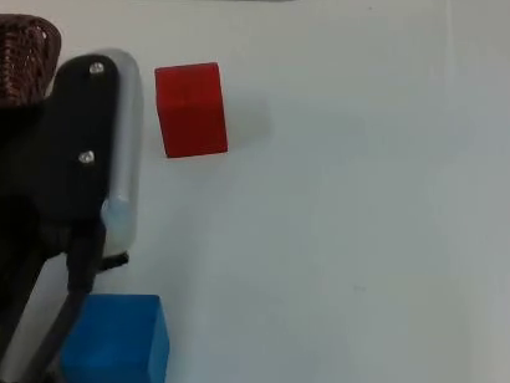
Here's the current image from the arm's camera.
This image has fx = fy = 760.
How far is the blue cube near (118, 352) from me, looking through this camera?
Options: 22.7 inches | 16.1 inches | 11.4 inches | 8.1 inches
16.1 inches
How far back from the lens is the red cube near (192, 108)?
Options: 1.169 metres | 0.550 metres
0.550 metres
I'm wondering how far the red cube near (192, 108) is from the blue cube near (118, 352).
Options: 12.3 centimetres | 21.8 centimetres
21.8 centimetres
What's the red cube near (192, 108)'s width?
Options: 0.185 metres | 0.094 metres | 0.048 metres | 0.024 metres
0.048 metres
